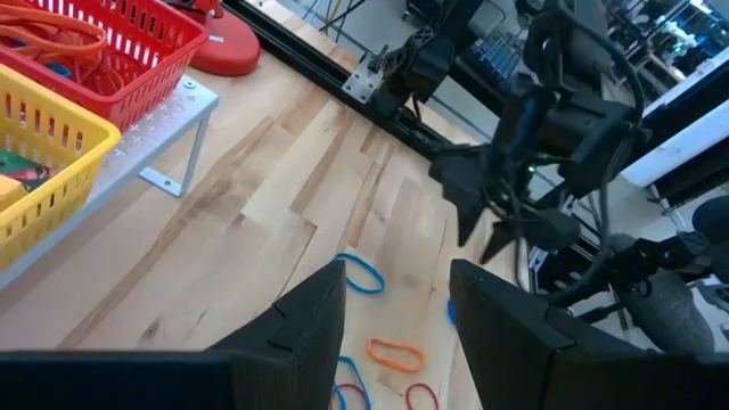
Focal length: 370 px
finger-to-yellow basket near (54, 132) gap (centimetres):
19.3
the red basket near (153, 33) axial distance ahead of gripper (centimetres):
20.1
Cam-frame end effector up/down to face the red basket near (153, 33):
up
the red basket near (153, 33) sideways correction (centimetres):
17.0 to the left
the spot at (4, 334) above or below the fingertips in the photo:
below
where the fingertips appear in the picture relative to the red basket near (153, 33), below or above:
below
